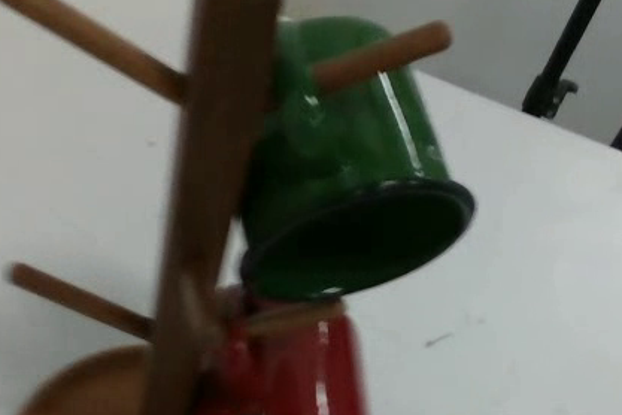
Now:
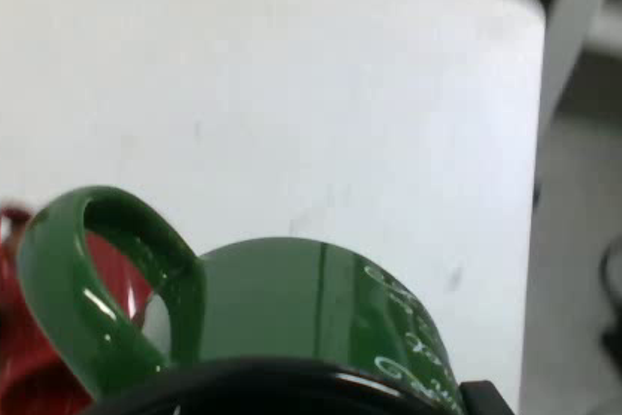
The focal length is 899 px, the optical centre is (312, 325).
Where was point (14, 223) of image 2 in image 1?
[250, 303]
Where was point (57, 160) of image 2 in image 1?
hidden
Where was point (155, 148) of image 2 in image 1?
hidden
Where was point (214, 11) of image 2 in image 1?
hidden
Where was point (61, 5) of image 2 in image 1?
hidden
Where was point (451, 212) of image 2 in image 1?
[578, 357]
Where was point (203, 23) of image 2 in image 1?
hidden
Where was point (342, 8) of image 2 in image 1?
[488, 148]
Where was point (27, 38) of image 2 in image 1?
hidden
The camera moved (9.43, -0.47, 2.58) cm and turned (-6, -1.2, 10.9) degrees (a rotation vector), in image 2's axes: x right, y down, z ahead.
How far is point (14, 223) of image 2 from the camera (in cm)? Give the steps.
Same point in image 1: (250, 303)
Lens distortion: small
Without the rotation = (250, 303) rotated by (6, 1.2, -10.9) degrees = (256, 219)
Shift in x = 256 - 14 = 242 px
Pixels from centre = 256 - 312 = -56 px
Depth = (focal length × move right - pixels from centre × move ahead) / shift = (899 × 9.43 - (-56) × 2.58) / 242 = (8477.57 - (-144.48)) / 242 = 8622.05 / 242 = 35.6 cm
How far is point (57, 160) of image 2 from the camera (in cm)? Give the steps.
Same point in image 1: hidden, so can't triangulate
Depth ≈ 55.5 cm
